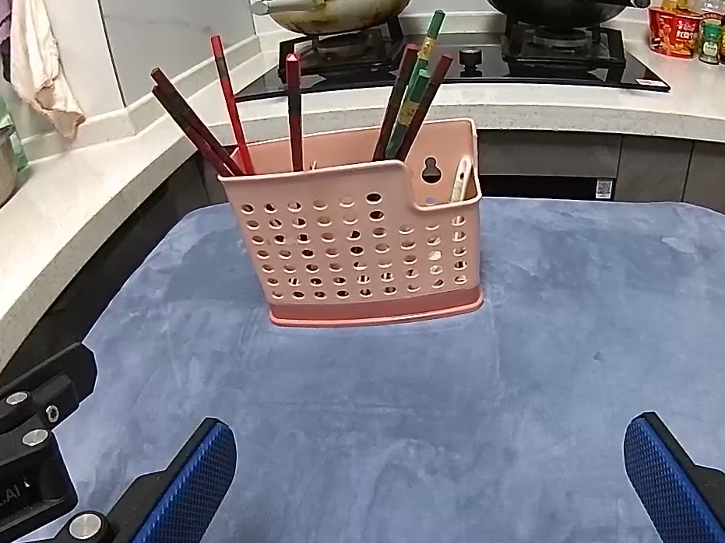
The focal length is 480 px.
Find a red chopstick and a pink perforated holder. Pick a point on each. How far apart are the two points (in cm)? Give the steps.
Red chopstick: pixel (218, 51), depth ≈ 31.9 cm
Pink perforated holder: pixel (348, 241), depth ≈ 34.7 cm
Difference in the image plane ≈ 18.5 cm
Depth difference = 34.7 - 31.9 = 2.8 cm
Distance = √(difference in the image plane² + depth difference²) = √(18.5² + 2.8²) = 18.7 cm
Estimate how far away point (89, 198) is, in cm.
53.0
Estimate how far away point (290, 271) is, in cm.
36.9
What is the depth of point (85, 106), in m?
0.676
